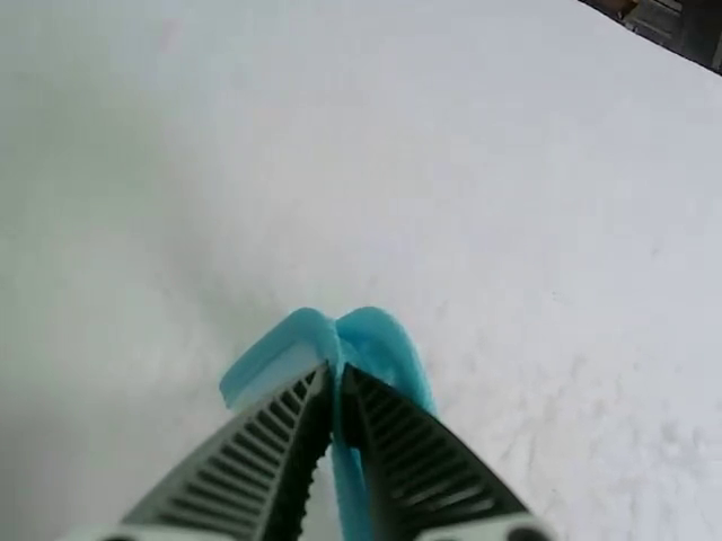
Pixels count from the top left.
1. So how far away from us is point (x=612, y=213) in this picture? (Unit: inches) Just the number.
13.1
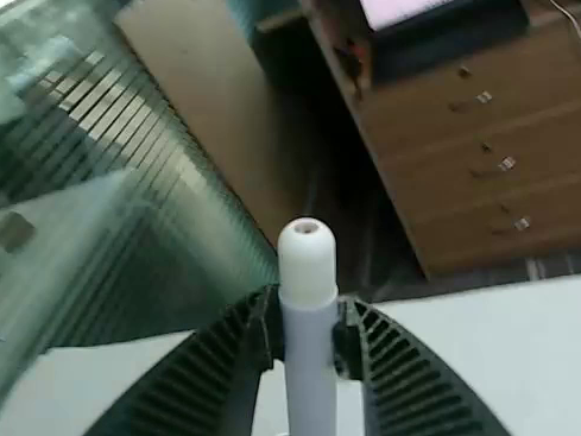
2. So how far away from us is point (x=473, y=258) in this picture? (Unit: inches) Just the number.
62.9
